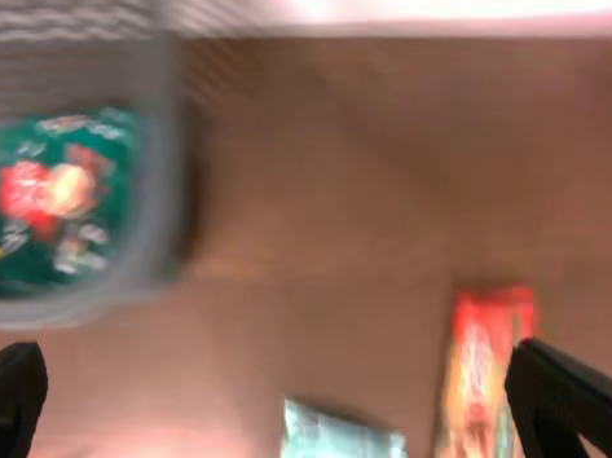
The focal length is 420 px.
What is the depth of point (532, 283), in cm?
49.4
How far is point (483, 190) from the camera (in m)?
0.527
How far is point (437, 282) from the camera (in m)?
0.495
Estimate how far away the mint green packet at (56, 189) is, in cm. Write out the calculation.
Physical size ≈ 20.4 cm
Opposite edges: (42, 290), (68, 114)
Size in pixels = sqrt((68 - 42)^2 + (290 - 114)^2) = 178 px
Depth = focal length * physical size / size in pixels = 420 * 20.4 / 178 = 48.1 cm
